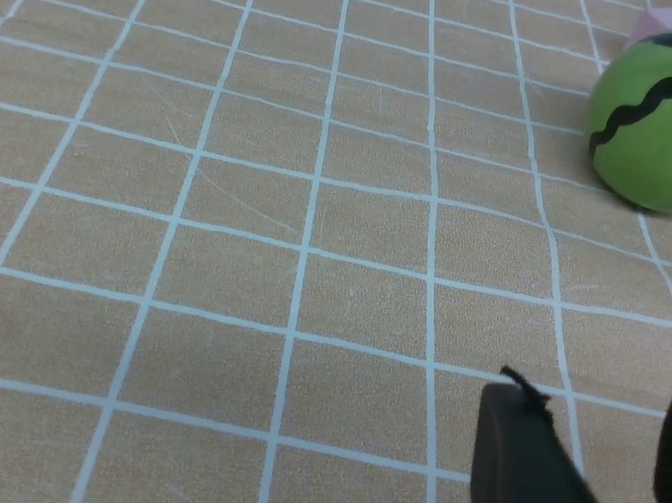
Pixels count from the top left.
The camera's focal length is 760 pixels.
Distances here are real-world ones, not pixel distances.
the spot at pixel 558,206 distance from the spot at pixel 660,365: 3 in
the spot at pixel 161,434 distance from the spot at pixel 433,34: 11 in
the spot at pixel 473,133 distance from the spot at pixel 19,431: 9 in
sensor-to-spot at pixel 19,431 distance: 8 in
far object the spot at pixel 433,34 vs the spot at pixel 473,133: the spot at pixel 433,34
